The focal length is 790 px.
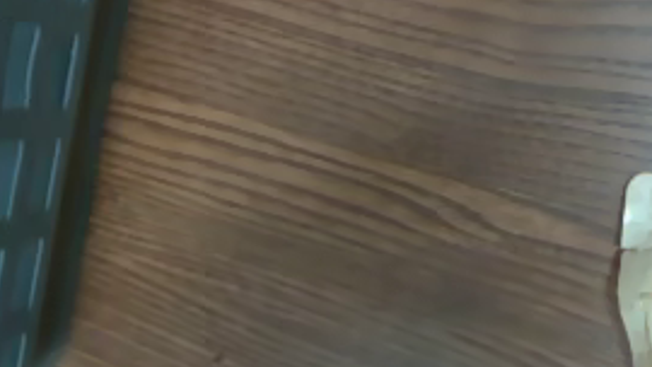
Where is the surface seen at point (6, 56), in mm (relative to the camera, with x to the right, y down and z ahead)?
(-92, -36, 246)

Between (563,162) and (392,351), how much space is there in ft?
0.32

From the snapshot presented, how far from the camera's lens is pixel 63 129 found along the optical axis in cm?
28.7

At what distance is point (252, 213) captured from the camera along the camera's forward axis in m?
0.32

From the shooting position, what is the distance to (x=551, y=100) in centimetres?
27.6

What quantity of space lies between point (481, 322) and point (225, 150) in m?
0.12

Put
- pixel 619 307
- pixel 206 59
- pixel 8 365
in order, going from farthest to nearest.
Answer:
pixel 206 59
pixel 8 365
pixel 619 307

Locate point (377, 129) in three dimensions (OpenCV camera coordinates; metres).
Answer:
(0.021, -0.020, 0.298)

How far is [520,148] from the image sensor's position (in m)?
0.28

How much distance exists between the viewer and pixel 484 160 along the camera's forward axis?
0.28m

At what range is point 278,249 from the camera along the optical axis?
1.030ft

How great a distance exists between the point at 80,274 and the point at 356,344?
0.12 metres

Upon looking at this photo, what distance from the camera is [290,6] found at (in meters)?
0.31

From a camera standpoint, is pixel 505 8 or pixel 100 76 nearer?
pixel 505 8

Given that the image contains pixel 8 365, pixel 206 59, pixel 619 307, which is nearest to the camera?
pixel 619 307

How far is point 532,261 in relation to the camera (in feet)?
0.92

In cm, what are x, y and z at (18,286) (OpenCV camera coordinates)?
(-10.4, 3.6, 28.6)

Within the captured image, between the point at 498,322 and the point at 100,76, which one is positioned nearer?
the point at 498,322

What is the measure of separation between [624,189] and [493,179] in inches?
1.86

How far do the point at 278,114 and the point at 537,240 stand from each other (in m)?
0.11

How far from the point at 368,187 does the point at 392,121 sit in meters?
0.03

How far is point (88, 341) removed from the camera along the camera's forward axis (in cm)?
34.5

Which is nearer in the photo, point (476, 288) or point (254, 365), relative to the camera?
point (476, 288)
